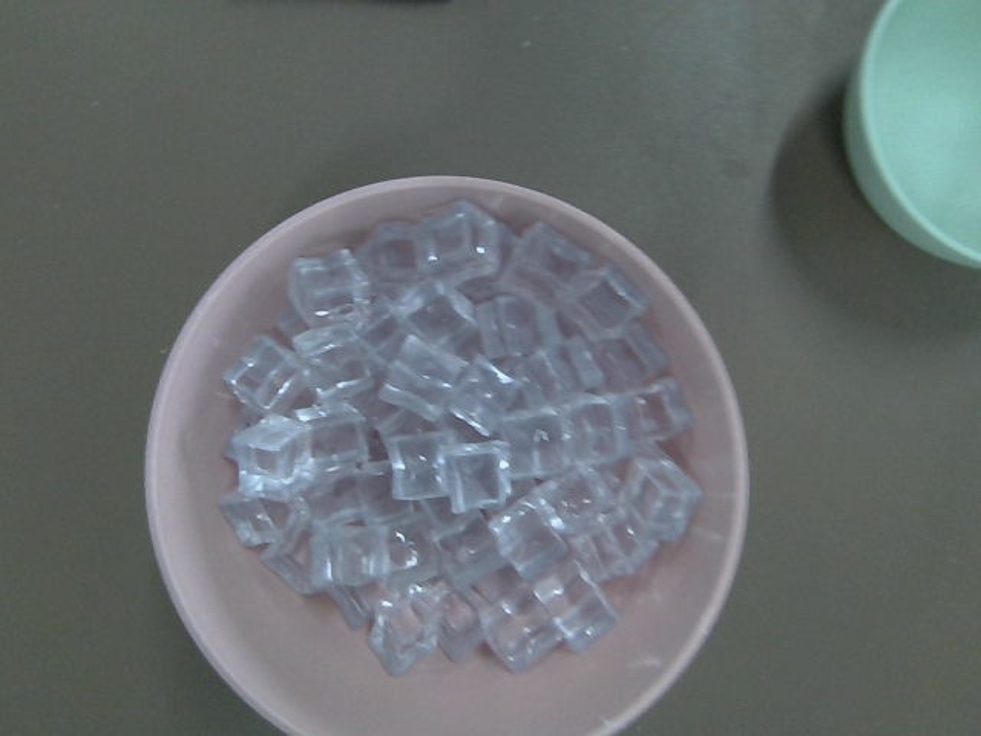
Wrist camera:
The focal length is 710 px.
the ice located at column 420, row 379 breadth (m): 0.023
